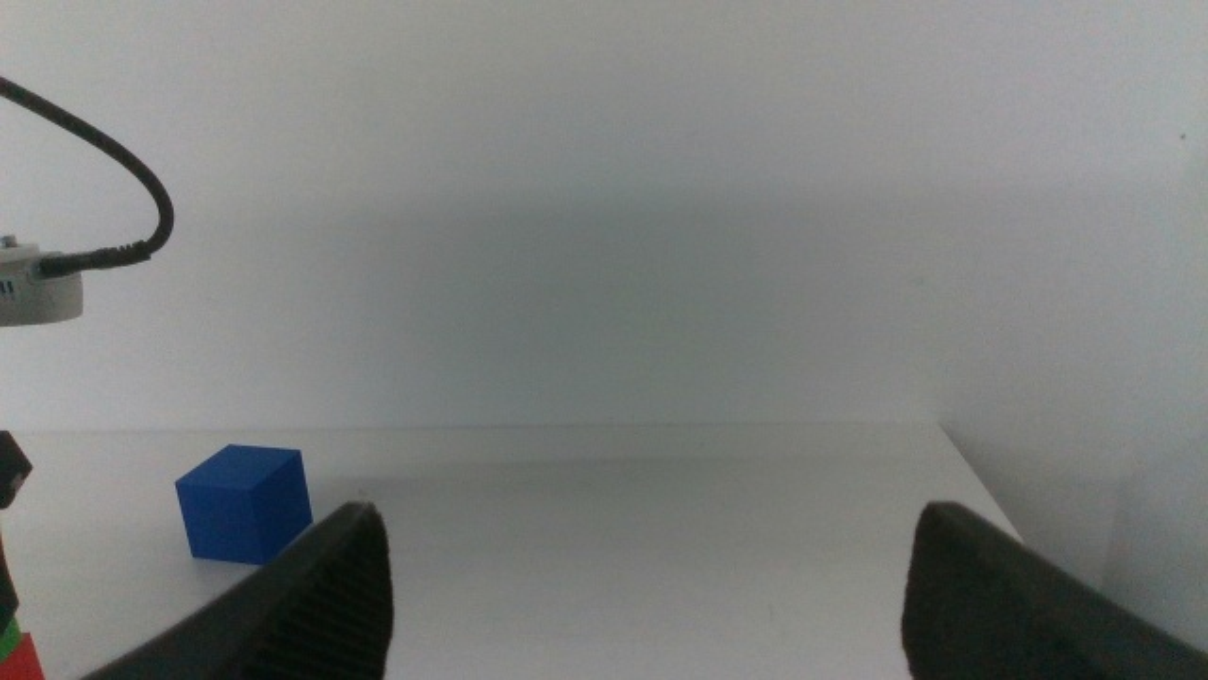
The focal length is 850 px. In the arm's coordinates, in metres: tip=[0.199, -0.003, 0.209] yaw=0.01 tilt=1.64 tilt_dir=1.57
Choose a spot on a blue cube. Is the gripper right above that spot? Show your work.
Blue cube: at (244, 501)
Where the gripper would land: below the picture
Error right in the picture ≈ -0.215 m
Error up in the picture ≈ 0.332 m
Picture right, in the arm's axes = (cos(yaw), sin(yaw)) = (cos(0.01), sin(0.01)) = (1.000, 0.010)
Picture up, in the arm's axes = (-sin(yaw), cos(yaw)) = (-0.010, 1.000)
Move = error right * picture right + error up * picture up = -0.215 * (1.000, 0.010) + 0.332 * (-0.010, 1.000) = (-0.218, 0.330) m
Target = tip + move = (0.199, -0.003) + (-0.218, 0.330) = (-0.019, 0.327) m
Distance to move = sqrt((-0.218)^2 + 0.330^2) = 0.396 m
Lined up (within 0.02 m)? 0.396 >= 0.02, so no
